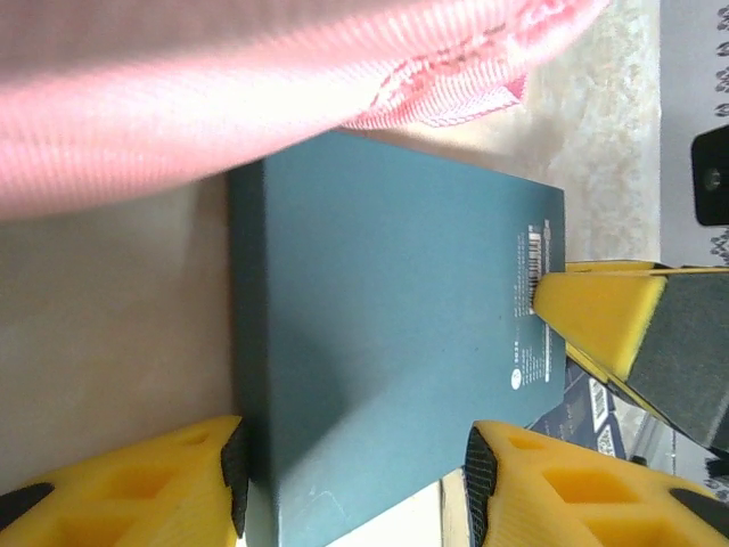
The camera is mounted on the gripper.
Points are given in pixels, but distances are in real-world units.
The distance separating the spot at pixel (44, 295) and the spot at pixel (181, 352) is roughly 27mm.
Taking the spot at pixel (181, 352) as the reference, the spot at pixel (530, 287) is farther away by 71mm.
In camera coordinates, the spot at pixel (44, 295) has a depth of 73mm.
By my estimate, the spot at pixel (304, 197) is 86mm from the camera.
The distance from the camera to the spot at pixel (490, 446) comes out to 79mm.
